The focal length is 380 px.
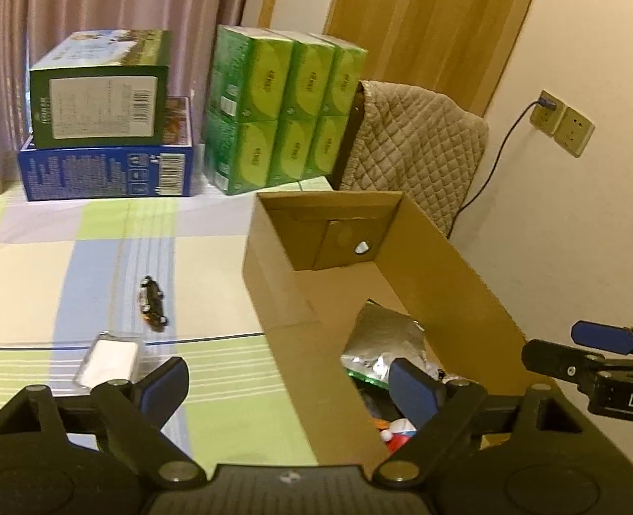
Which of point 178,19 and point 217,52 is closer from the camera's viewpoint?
point 217,52

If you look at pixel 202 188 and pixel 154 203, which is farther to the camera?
pixel 202 188

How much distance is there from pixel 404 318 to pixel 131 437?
0.378 metres

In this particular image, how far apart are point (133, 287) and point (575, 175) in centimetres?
87.6

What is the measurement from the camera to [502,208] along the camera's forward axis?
893mm

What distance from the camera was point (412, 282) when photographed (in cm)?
51.1

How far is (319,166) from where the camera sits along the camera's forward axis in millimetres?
720

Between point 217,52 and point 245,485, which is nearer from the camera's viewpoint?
point 245,485

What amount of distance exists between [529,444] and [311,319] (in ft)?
0.816

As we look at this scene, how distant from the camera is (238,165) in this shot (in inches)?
23.04

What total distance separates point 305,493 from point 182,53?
155.0 centimetres

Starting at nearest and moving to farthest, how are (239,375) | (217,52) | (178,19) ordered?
(239,375) → (217,52) → (178,19)

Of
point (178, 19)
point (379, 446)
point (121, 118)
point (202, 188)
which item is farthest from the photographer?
point (178, 19)

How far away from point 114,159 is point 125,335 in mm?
273

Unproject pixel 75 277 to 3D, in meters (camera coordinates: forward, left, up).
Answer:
(0.406, 0.303, -0.023)

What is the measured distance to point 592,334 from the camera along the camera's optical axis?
0.210 meters

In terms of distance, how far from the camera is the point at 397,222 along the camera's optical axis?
0.524 m

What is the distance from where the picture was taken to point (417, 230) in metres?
0.488

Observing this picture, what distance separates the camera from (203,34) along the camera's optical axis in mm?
1205

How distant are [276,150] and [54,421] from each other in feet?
1.957

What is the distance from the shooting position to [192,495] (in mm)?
50

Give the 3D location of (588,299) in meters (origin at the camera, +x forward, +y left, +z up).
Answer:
(0.669, -0.605, -0.085)

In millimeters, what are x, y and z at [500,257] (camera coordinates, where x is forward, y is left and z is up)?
(906, -484, 4)
